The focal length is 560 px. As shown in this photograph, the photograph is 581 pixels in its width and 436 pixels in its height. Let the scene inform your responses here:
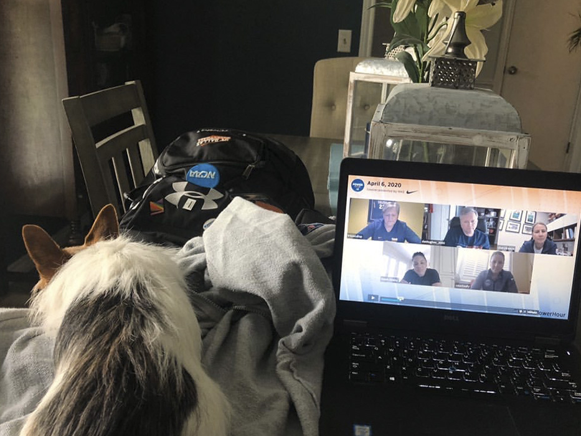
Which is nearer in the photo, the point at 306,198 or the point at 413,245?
the point at 413,245

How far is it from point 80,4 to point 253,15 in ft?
3.84

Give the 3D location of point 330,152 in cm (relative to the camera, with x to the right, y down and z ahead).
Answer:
(14, -23, 198)

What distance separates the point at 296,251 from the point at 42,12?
6.39 ft

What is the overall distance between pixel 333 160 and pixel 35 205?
139 cm

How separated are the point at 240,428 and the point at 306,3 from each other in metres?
2.98

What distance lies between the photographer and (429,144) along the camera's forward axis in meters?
1.02

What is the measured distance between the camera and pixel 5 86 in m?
2.26

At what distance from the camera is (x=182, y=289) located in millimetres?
663

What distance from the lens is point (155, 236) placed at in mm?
1112

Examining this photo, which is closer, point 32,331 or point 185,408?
point 185,408

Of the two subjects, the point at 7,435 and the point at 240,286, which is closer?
the point at 7,435

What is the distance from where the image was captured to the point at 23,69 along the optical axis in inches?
88.4

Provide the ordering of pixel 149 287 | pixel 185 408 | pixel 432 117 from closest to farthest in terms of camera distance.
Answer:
pixel 185 408, pixel 149 287, pixel 432 117

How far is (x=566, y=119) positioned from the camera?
152 inches

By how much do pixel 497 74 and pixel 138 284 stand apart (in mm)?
3673

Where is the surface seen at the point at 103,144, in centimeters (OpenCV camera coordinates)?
(-48, -19, 144)

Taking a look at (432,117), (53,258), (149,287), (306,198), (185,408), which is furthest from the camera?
(306,198)

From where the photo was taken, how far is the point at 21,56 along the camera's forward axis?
7.31 feet

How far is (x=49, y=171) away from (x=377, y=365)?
2064 mm

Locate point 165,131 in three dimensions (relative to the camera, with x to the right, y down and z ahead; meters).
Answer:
(-0.78, -0.54, 3.48)

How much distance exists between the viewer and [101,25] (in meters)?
2.57

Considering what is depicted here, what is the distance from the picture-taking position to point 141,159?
5.95 ft
